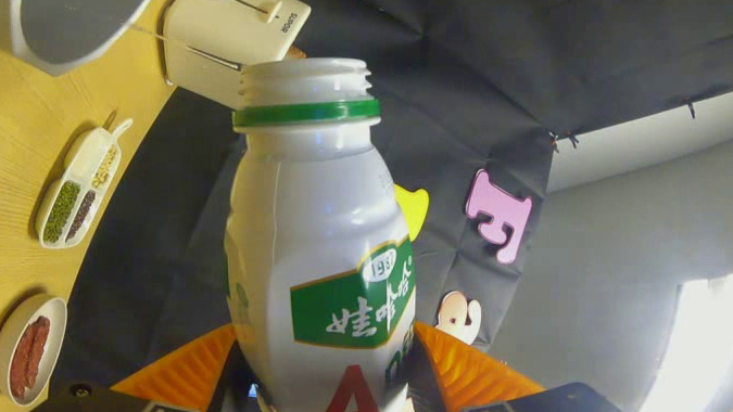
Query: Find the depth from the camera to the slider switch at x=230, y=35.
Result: Approx. 39.5 cm.
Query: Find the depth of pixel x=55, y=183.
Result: Approx. 29.3 cm.
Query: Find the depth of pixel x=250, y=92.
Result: Approx. 8.3 cm.
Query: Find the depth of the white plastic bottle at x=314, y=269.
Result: Approx. 8.2 cm.
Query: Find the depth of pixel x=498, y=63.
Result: Approx. 107.6 cm.
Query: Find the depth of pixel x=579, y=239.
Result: Approx. 215.5 cm.
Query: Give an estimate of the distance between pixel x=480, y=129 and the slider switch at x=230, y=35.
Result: Approx. 105.3 cm.
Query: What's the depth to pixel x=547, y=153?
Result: Approx. 151.9 cm.
